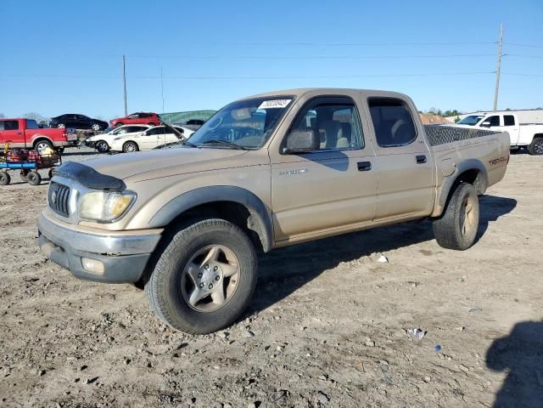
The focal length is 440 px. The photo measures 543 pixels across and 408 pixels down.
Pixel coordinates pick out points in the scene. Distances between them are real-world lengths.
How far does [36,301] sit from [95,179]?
1576 millimetres

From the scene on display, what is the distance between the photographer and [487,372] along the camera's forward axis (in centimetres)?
283

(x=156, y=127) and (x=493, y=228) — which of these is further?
(x=156, y=127)

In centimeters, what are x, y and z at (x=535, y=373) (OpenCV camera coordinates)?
(169, 108, 280)

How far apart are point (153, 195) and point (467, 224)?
4183 mm

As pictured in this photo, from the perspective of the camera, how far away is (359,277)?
461cm

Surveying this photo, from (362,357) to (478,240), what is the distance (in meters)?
3.78

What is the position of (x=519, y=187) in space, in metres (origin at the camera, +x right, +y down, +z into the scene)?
(6.14, -0.41, 10.84)

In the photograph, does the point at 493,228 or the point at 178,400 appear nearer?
the point at 178,400

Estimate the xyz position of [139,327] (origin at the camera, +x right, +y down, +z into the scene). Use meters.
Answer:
(-1.05, 0.98, 3.48)

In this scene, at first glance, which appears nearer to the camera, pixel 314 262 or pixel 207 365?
pixel 207 365

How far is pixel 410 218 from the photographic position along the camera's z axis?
4.85 meters

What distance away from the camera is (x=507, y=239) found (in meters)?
6.04

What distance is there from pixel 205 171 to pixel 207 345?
1299 millimetres

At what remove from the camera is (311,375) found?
9.25ft

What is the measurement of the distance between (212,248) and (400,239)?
143 inches

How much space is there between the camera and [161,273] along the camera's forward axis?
10.2ft

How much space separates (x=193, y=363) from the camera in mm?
2979

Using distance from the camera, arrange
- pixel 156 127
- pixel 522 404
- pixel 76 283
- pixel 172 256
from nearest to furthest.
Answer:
pixel 522 404
pixel 172 256
pixel 76 283
pixel 156 127

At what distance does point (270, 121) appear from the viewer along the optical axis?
13.0ft

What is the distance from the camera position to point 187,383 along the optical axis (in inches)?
108

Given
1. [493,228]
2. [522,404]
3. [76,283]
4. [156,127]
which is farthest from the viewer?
[156,127]

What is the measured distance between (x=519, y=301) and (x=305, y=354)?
219 cm
